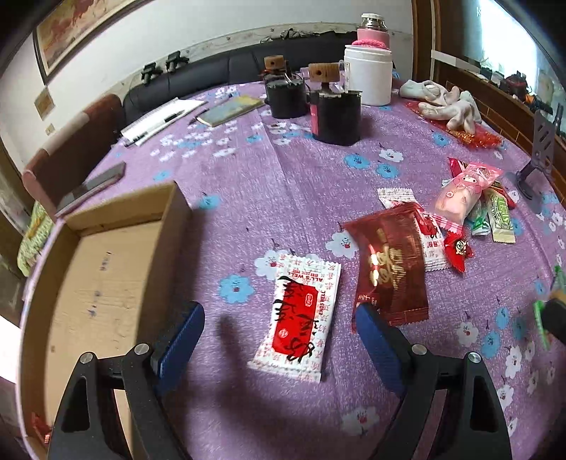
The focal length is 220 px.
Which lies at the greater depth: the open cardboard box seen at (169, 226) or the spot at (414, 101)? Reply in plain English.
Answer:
The spot at (414, 101) is more distant.
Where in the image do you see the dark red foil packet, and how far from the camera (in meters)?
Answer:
(389, 262), 0.112 m
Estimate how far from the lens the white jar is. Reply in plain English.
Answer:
The depth is 0.243 m.
